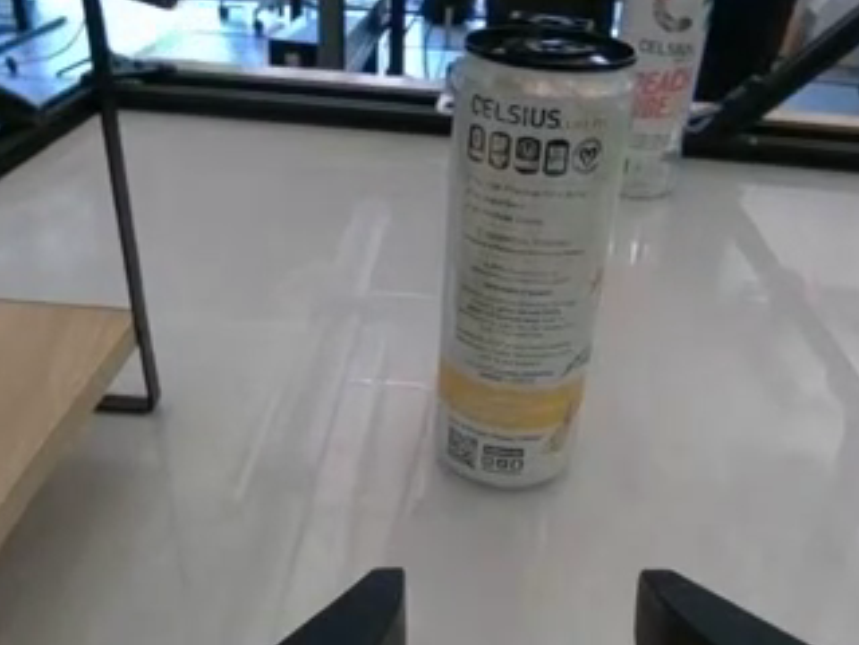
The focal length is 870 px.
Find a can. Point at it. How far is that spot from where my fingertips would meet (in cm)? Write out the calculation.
Where the fingertips would meet: at (523, 609), depth ≈ 11.0 cm
Can: at (538, 76), depth ≈ 24.9 cm
Forward = object depth - fingertip depth = 24.9 - 11.0 = 13.9 cm
Right of the fingertips ≈ 1.7 cm
Down from the fingertips ≈ -12.8 cm
Distance = √(forward² + right² + down²) = √(13.9² + 1.7² + (-12.8)²) = 19.0 cm
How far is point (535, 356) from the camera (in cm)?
30.2
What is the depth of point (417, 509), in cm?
33.3
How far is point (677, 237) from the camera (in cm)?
57.0
